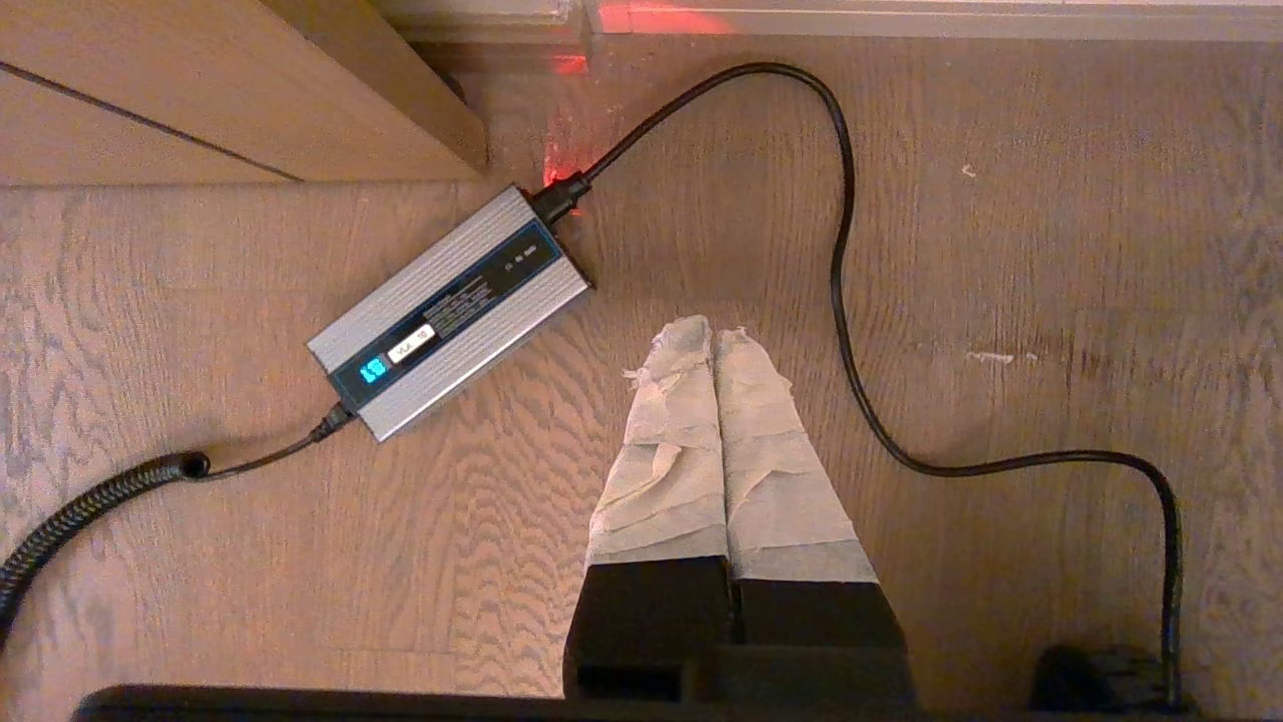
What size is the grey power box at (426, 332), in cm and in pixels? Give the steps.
Actual size ≈ 21.1 cm
Edges: (341, 398), (553, 236)
Size in the image = √((553 - 341)² + (398 - 236)²) = 267 px
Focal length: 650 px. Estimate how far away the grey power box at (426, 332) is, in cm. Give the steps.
Distance = focal length × actual size / size in the image = 650 × 21.1 / 267 = 51.4 cm
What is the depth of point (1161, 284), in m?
0.541
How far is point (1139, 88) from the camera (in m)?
0.530
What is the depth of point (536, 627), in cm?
58.0
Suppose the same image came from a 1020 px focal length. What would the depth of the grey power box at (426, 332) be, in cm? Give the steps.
Distance = focal length × actual size / size in the image = 1020 × 21.1 / 267 = 80.6 cm
